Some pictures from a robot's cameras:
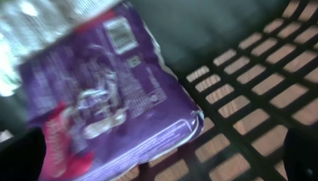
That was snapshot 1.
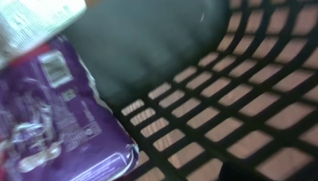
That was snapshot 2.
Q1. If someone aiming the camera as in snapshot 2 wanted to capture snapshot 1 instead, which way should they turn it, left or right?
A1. left

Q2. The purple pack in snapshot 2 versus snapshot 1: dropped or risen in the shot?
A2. dropped

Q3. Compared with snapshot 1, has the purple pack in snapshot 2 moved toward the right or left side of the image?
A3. left

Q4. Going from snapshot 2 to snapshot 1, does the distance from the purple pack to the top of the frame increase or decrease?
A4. decrease

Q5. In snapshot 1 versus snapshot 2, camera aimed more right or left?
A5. left

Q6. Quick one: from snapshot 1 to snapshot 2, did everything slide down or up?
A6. down

